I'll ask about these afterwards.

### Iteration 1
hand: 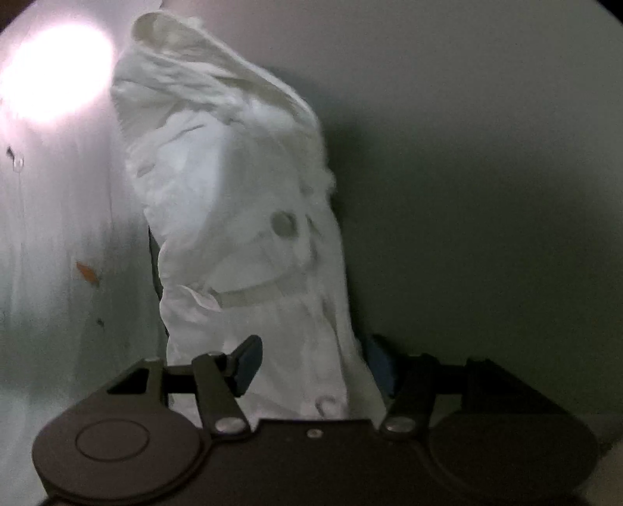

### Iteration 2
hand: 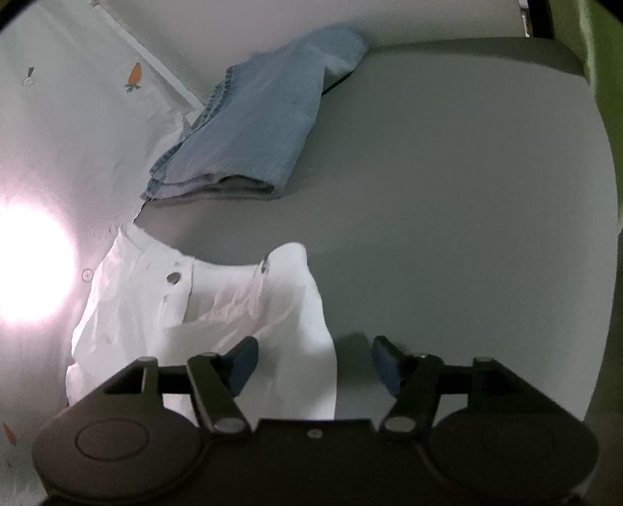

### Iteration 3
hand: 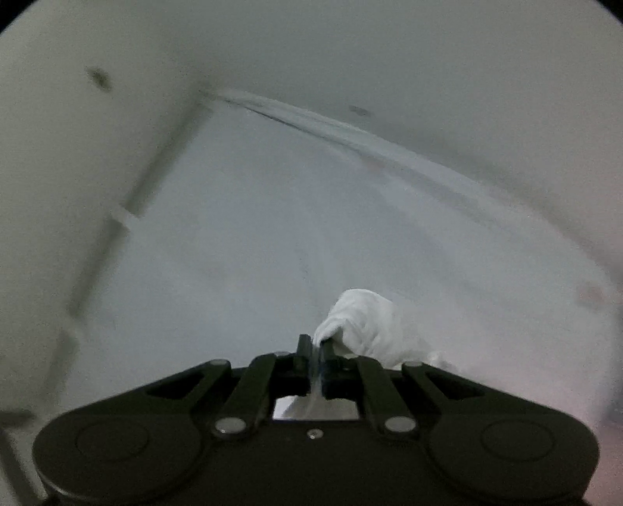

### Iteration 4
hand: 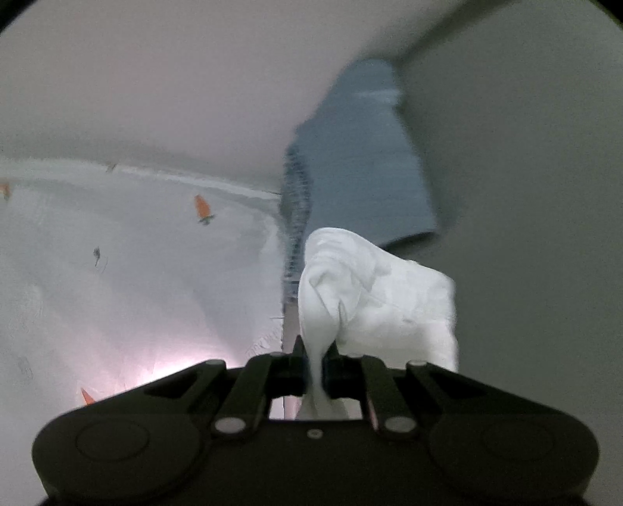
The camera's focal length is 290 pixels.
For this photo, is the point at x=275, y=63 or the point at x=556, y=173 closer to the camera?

point at x=556, y=173

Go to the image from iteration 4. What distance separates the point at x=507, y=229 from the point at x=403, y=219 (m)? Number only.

0.104

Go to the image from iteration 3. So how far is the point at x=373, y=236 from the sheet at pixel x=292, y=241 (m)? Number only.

0.197

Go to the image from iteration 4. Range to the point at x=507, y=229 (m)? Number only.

0.215

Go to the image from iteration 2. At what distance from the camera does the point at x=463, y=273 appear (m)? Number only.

0.157

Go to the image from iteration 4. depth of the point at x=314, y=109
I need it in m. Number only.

0.465

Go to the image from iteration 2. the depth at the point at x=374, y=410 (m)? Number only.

0.150

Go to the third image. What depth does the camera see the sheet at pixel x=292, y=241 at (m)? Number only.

0.709

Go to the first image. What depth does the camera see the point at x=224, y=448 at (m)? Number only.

0.049

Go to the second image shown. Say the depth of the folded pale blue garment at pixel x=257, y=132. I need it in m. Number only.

0.285

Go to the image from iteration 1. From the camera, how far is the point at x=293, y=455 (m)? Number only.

0.048

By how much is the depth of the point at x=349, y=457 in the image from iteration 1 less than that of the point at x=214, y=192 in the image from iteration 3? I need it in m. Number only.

0.760

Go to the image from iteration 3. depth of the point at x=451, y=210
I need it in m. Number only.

0.607

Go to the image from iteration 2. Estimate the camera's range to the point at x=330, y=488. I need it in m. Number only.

0.040

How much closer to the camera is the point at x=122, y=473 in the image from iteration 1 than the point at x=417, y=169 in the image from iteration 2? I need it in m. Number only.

0.171

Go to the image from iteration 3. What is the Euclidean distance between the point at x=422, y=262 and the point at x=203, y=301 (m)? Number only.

0.562

